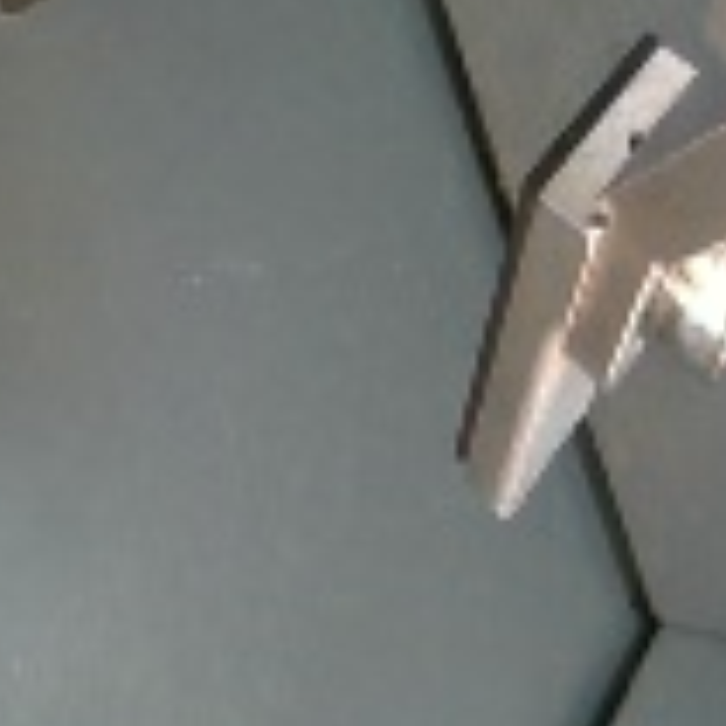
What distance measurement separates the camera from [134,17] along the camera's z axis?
25.9 cm

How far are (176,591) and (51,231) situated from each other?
7.4 centimetres

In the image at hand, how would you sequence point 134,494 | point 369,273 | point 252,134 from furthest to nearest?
1. point 369,273
2. point 252,134
3. point 134,494

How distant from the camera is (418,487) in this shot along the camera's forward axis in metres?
0.33

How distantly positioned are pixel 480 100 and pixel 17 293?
15.7 centimetres

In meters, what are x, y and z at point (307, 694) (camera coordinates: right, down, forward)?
(-0.015, 0.068, 0.295)

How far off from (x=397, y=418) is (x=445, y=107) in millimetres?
74

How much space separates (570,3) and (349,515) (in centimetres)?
12.9

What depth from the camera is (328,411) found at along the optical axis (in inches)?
11.86

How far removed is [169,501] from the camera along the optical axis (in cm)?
26.5

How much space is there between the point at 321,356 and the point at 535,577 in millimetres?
108

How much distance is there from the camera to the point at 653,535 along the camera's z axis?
0.38 meters

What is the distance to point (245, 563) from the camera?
281mm

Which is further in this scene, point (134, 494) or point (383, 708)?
point (383, 708)

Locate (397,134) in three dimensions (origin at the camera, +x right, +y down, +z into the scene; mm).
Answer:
(9, -50, 322)

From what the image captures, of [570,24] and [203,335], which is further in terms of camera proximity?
[570,24]

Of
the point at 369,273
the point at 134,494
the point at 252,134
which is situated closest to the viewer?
the point at 134,494

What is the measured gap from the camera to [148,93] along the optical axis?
0.26m

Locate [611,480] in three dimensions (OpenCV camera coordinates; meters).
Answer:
(0.082, 0.030, 0.377)

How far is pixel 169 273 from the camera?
26.5 cm

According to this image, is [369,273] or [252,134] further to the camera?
[369,273]

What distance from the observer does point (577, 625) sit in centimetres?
38.0
